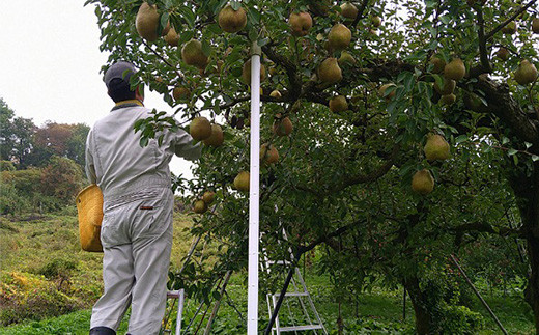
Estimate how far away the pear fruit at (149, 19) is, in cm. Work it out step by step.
Edges: (150, 4), (145, 40)
True size ≈ 10.2 cm
Size in pixels = sqrt((150 - 145)^2 + (40 - 4)^2) = 36 px
Focal length ≈ 460 px
Depth = focal length * true size / size in pixels = 460 * 10.2 / 36 = 130.3 cm
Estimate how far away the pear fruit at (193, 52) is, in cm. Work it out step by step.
Edges: (196, 39), (197, 68)
True size ≈ 9.6 cm
Size in pixels = sqrt((197 - 196)^2 + (68 - 39)^2) = 29 px
Depth = focal length * true size / size in pixels = 460 * 9.6 / 29 = 152.3 cm
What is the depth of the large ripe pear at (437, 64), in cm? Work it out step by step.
Edges: (437, 56), (437, 73)
True size ≈ 7.1 cm
Size in pixels = 73 - 56 = 17 px
Depth = focal length * true size / size in pixels = 460 * 7.1 / 17 = 192.1 cm
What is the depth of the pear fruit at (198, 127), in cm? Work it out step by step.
Edges: (200, 116), (200, 141)
True size ≈ 9.2 cm
Size in pixels = 141 - 116 = 25 px
Depth = focal length * true size / size in pixels = 460 * 9.2 / 25 = 169.3 cm
